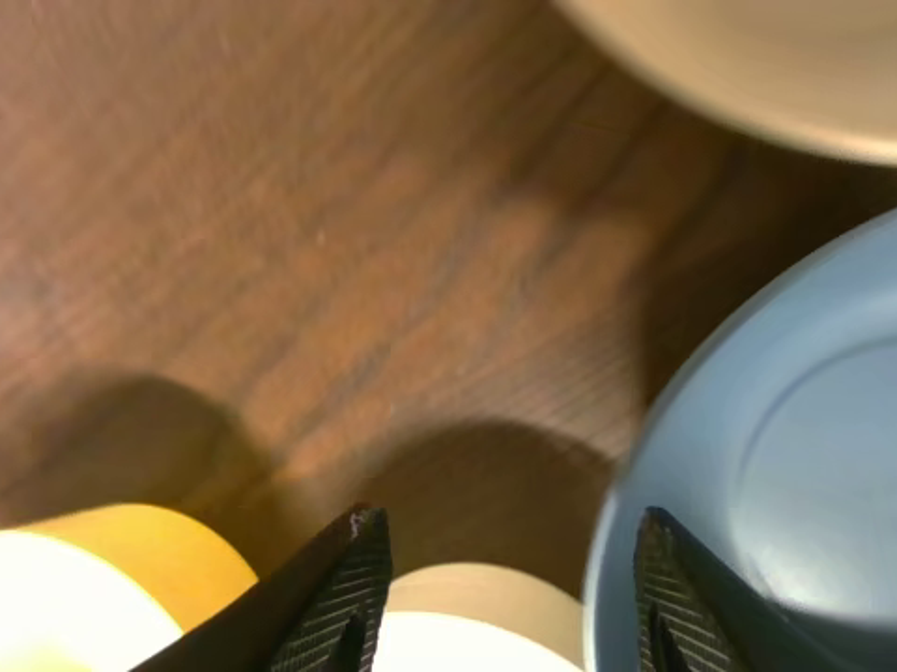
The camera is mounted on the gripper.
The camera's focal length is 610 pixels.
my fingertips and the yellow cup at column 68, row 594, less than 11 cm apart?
no
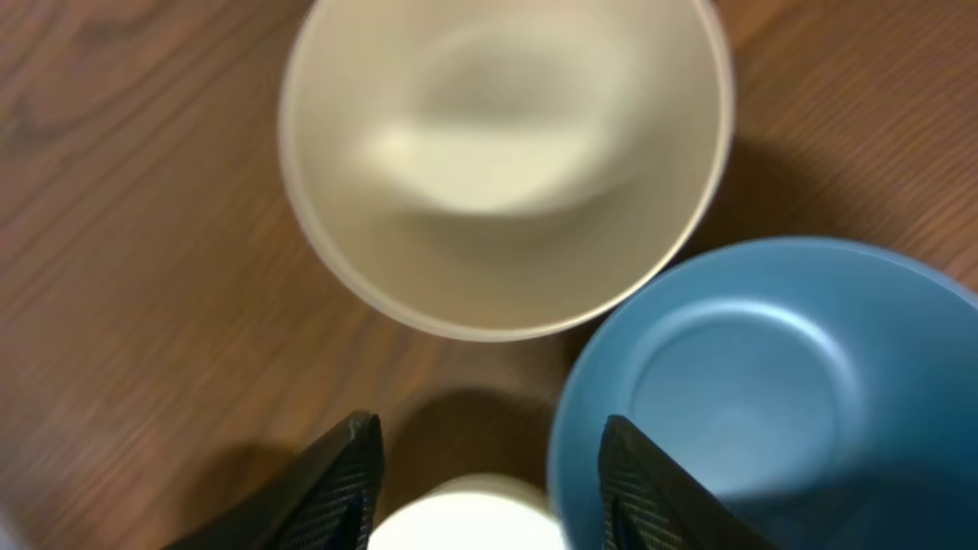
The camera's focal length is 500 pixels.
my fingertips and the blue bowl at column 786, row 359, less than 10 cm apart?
no
